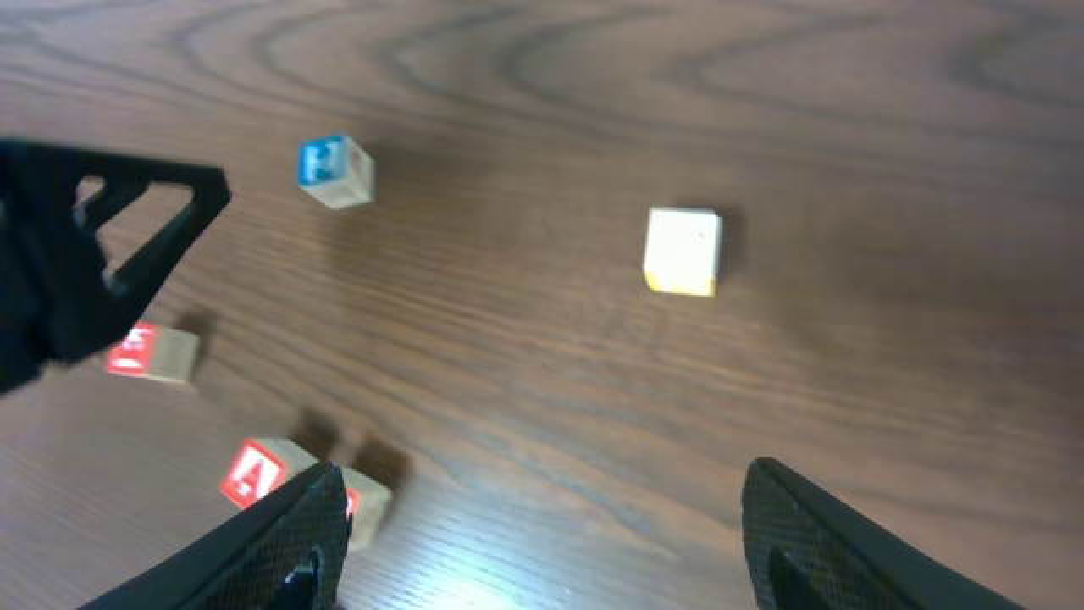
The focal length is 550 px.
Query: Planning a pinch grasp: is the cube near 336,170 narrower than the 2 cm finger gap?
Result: No
